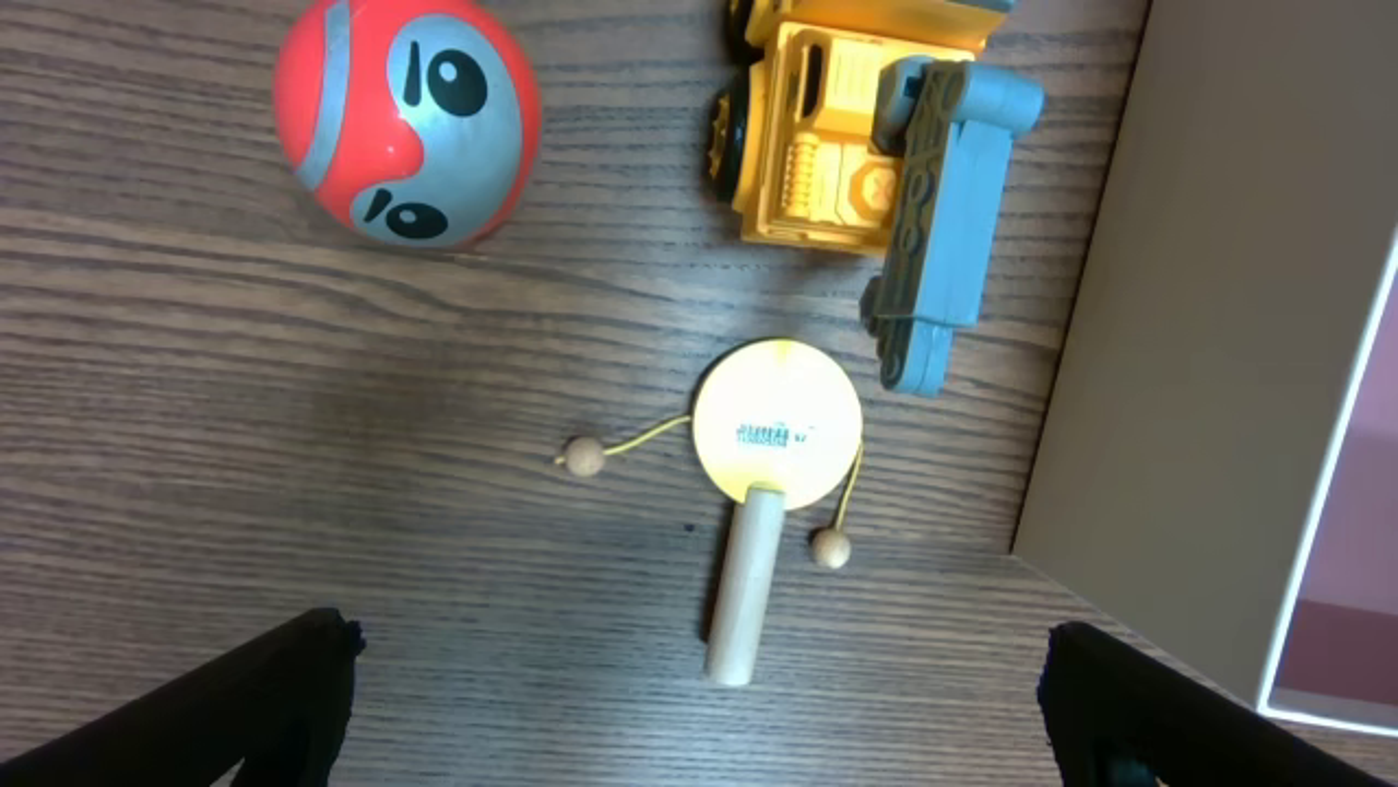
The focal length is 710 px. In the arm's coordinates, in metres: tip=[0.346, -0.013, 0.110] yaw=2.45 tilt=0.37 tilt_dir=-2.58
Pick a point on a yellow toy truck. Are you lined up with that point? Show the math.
Yellow toy truck: at (802, 173)
Where the gripper would land: (651, 463)
Offset right in the image ≈ 0.030 m
Offset up in the image ≈ 0.075 m
Image right, in the arm's axes = (cos(yaw), sin(yaw)) = (cos(2.45), sin(2.45)) = (-0.770, 0.638)
Image up, in the arm's axes = (-sin(yaw), cos(yaw)) = (-0.638, -0.770)
Move = offset right × image right + offset up × image up = 0.030 × (-0.770, 0.638) + 0.075 × (-0.638, -0.770) = (-0.071, -0.039) m
New position = tip + move = (0.346, -0.013) + (-0.071, -0.039) = (0.275, -0.052) m
Length of the move = √((-0.071)² + (-0.039)²) = 0.081 m
Lined up (within 0.02 m)? 0.081 ≥ 0.02, so no
